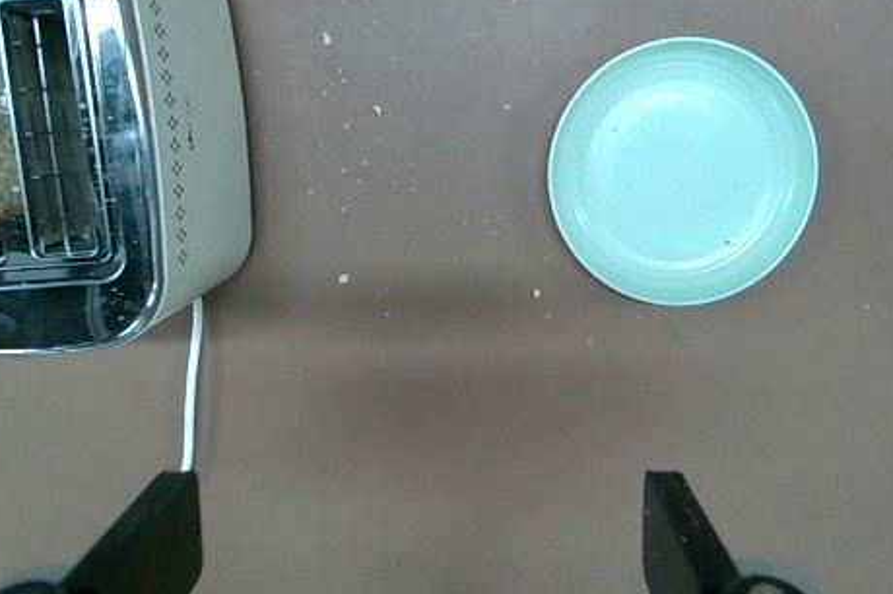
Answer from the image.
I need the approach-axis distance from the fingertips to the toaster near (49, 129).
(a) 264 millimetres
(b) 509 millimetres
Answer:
(a)
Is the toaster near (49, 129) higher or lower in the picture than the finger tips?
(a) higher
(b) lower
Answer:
(a)
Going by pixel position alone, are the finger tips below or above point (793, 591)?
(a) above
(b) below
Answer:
(a)
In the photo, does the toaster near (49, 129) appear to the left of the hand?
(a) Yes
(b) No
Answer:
(a)
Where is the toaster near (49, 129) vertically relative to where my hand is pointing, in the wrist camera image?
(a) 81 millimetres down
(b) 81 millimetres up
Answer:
(b)
